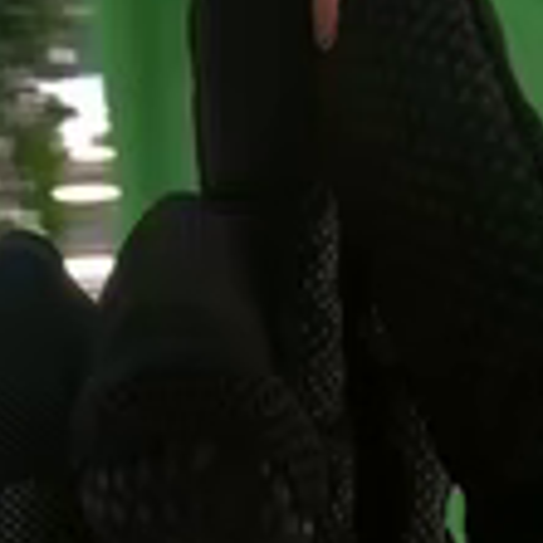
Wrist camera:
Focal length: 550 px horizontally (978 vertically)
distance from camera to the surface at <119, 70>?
Close to 4.5 ft.
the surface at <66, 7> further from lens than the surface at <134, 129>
Yes
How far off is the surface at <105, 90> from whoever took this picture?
Around 4.4 ft.
